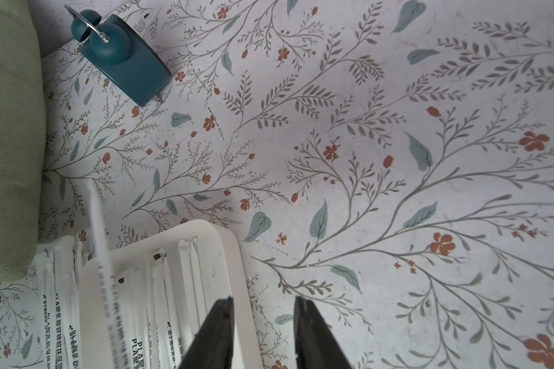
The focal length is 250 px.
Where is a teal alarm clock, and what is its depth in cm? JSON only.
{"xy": [114, 48], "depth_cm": 25.7}
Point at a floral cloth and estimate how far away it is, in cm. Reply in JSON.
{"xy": [387, 121], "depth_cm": 21.8}
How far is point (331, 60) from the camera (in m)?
0.25
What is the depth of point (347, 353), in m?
0.20
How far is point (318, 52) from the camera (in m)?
0.26
